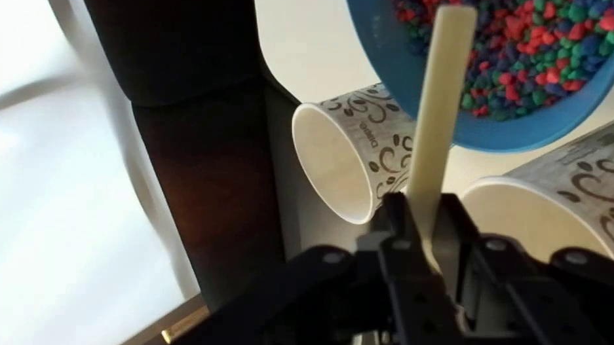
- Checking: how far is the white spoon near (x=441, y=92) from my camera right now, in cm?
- about 14.4 cm
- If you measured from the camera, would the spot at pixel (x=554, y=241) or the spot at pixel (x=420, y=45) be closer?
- the spot at pixel (x=554, y=241)
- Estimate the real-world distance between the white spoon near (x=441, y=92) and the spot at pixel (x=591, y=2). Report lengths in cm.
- about 10.8 cm
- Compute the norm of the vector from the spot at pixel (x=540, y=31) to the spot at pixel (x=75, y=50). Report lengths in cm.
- about 117.4 cm
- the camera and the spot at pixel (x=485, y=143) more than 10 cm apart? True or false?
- true
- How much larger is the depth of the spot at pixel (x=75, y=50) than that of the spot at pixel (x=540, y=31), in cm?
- about 94.8 cm
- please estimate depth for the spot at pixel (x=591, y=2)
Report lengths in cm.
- about 19.9 cm
